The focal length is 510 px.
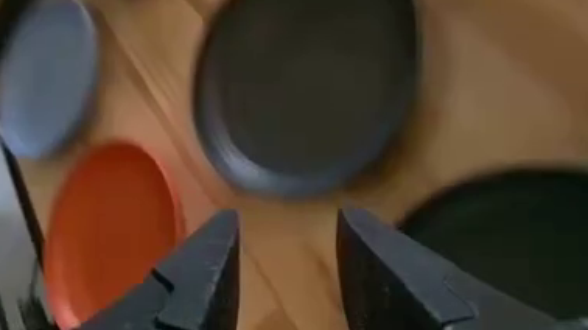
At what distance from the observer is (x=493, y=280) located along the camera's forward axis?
0.292 metres

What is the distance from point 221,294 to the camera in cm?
7.1

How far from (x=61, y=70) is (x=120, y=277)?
266mm

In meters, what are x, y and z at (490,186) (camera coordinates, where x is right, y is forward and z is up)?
(0.105, 0.286, -0.011)

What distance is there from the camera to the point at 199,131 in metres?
0.409

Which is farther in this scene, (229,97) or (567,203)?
(229,97)

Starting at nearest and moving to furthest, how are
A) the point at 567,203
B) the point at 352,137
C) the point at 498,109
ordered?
the point at 567,203
the point at 498,109
the point at 352,137

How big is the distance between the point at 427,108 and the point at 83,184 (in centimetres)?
34.8

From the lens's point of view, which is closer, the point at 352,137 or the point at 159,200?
the point at 352,137

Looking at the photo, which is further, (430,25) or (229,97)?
(229,97)

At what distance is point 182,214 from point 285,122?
0.121 metres

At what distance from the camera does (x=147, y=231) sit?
455 mm

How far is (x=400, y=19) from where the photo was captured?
0.339m

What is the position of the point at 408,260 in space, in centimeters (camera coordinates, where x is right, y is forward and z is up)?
(1.7, 8.0, -1.4)

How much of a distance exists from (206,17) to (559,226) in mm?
330

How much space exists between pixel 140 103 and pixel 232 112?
0.442 ft

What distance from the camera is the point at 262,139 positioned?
0.397 metres

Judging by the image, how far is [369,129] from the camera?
348mm

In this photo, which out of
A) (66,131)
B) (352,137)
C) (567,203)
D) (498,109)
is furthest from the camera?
(66,131)

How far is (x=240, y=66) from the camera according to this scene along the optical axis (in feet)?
1.357

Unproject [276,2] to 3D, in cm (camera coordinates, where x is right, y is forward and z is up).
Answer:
(-1.5, 39.9, 13.0)

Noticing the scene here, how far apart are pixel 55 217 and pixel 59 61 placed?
193 mm

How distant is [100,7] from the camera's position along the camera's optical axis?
55.7 centimetres
